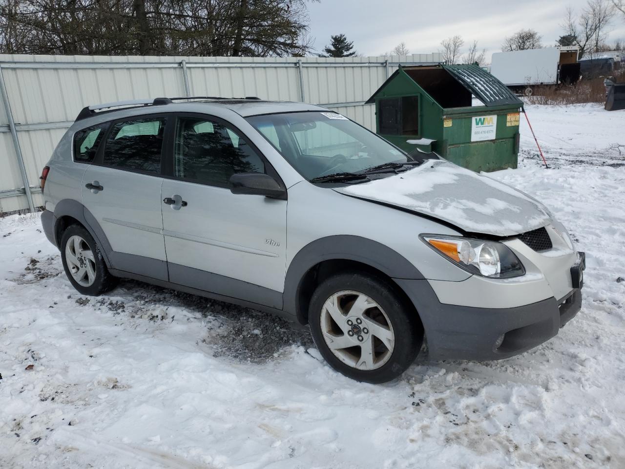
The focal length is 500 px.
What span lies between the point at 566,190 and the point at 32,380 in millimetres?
7074

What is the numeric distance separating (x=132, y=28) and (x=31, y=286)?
11.5 meters

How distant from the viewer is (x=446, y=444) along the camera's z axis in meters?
2.48

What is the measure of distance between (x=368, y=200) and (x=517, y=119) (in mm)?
7463

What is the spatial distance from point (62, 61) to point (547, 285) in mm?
8614

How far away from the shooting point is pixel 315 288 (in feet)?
10.6

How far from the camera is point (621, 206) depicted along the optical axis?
6348mm

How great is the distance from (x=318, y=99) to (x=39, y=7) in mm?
7915

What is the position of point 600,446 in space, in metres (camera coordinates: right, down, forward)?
(1.39, 1.02, 2.41)

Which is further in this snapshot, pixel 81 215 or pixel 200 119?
pixel 81 215

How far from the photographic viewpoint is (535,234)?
2920 millimetres

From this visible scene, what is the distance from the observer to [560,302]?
9.32 ft

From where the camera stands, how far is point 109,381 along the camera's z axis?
317 cm

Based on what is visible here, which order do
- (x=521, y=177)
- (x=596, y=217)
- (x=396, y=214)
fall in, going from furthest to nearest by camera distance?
(x=521, y=177)
(x=596, y=217)
(x=396, y=214)

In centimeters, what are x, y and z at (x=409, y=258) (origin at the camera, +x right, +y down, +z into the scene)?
(52, 13, 268)

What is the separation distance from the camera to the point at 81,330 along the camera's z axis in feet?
12.9

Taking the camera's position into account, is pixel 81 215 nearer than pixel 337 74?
Yes

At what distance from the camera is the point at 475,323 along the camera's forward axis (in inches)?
103

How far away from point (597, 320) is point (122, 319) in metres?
3.70

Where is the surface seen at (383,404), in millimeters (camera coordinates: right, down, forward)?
(404, 965, 2842)

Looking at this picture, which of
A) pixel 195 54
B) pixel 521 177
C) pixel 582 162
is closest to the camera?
pixel 521 177

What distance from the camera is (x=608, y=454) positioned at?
236cm

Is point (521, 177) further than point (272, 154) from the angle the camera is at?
Yes
